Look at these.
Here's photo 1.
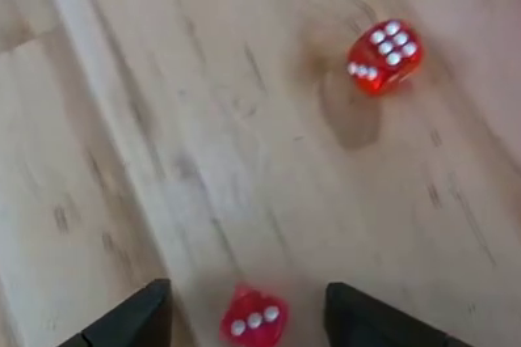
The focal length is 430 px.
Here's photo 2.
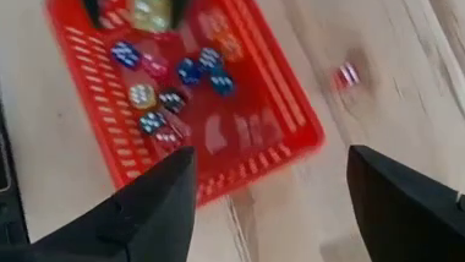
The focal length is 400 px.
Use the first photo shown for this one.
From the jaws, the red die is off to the right as seen in the photo.
